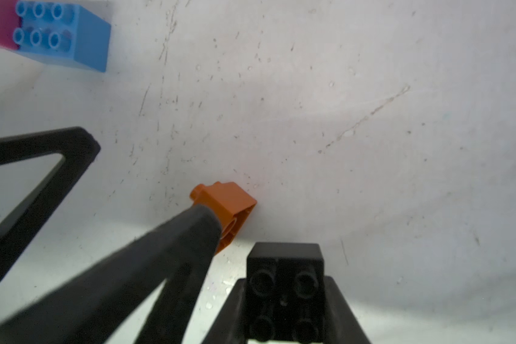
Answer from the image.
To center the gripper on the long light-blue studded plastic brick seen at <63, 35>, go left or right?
Left
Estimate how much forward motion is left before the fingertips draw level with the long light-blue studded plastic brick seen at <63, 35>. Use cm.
Approx. 8.2 cm
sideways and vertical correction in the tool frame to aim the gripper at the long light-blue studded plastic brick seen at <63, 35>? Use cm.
Left by 13.5 cm, up by 10.2 cm
